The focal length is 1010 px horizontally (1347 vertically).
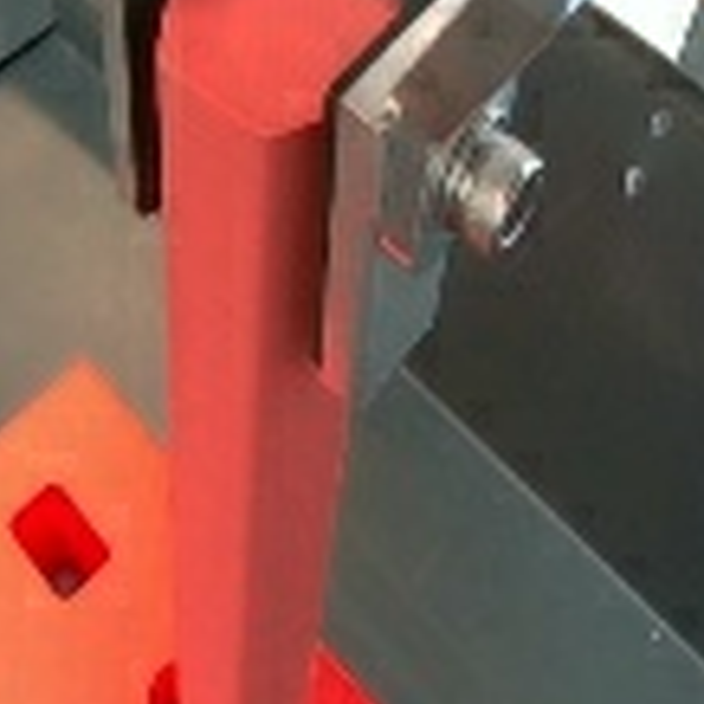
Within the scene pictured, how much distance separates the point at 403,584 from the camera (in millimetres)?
437

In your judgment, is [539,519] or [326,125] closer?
[326,125]

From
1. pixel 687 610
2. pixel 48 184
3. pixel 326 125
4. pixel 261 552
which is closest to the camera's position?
pixel 326 125

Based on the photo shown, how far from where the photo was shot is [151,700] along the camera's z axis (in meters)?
0.345

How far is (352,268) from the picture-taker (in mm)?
125

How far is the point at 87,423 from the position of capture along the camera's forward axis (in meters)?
0.393

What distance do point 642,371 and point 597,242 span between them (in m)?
0.043

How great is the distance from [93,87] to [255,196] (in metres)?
0.468

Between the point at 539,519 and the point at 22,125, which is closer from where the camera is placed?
the point at 539,519

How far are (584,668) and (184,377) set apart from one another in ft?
1.045

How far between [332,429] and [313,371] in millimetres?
15

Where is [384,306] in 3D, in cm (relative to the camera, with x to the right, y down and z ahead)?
(0.4, -0.4, 12.9)

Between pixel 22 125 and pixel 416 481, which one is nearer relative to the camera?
pixel 416 481

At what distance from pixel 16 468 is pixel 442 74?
0.993 feet

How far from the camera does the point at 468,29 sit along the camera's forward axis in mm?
118

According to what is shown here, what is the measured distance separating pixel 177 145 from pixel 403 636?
1.046ft

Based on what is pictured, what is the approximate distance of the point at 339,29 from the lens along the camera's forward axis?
0.130 meters

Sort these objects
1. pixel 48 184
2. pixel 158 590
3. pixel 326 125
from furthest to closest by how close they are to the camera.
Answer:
pixel 48 184
pixel 158 590
pixel 326 125

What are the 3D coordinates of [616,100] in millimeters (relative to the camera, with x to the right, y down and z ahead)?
(88, -63, 362)

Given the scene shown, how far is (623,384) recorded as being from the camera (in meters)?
0.410

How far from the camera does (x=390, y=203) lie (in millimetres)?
116

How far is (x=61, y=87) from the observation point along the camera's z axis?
0.558m

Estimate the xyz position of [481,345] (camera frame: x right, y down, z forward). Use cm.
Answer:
(5.5, -0.1, 45.4)
